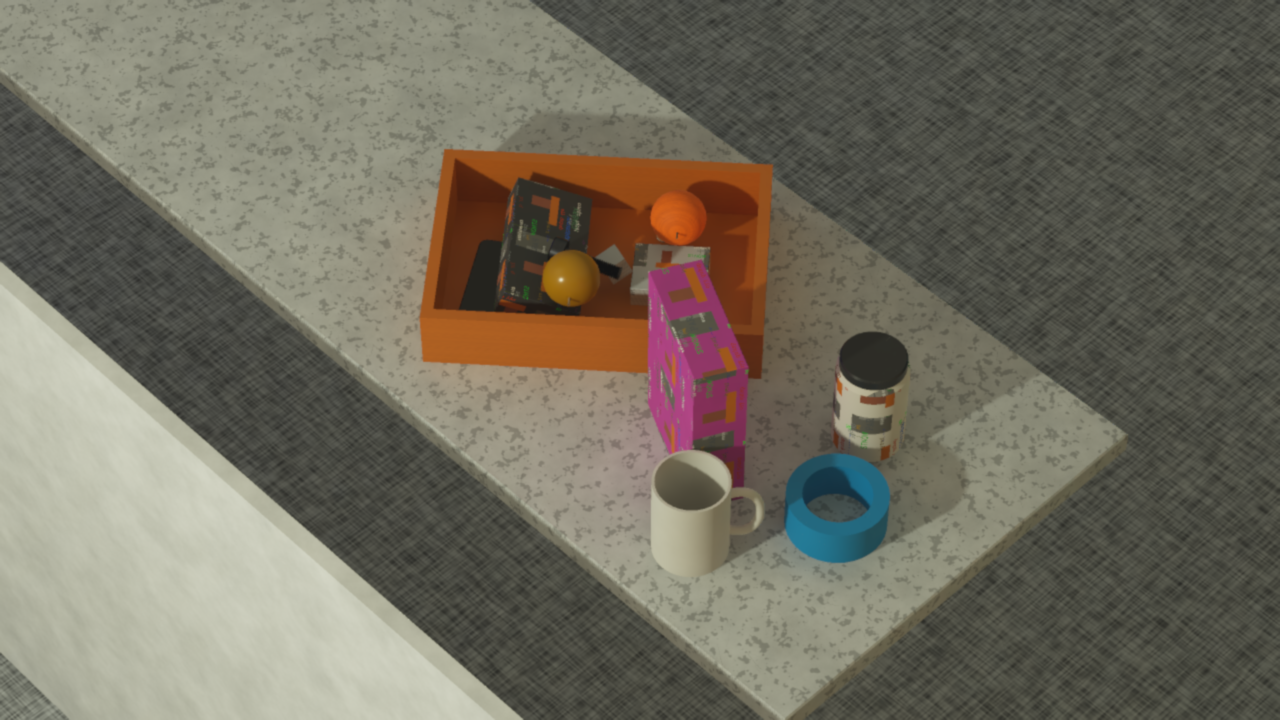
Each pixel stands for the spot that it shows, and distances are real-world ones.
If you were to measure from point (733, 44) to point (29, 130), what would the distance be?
1096 millimetres

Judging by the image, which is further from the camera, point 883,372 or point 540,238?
point 540,238

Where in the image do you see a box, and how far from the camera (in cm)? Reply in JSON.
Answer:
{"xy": [695, 368], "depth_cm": 337.9}

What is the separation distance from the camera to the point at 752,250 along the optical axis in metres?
3.78

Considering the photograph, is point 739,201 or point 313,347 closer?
point 739,201

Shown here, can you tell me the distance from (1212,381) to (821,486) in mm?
1307

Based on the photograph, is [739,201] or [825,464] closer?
[825,464]

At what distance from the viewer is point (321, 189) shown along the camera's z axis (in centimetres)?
384.8

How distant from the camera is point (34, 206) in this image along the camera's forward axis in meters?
4.91

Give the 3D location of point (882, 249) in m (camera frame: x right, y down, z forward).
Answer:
(0.359, -0.164, 4.848)

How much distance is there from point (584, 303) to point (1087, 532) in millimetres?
1130

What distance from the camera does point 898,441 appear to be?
3571 millimetres

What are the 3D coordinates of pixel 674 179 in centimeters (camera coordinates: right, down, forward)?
(4.0, -20.8, 378.0)

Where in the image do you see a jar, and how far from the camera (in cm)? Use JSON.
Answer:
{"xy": [870, 396], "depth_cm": 349.0}

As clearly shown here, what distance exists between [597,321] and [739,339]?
158mm

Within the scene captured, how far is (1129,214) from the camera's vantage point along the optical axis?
16.056ft

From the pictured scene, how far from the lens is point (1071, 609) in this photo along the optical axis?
4.42m

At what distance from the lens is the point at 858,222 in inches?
192.26

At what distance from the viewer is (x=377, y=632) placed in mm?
3307
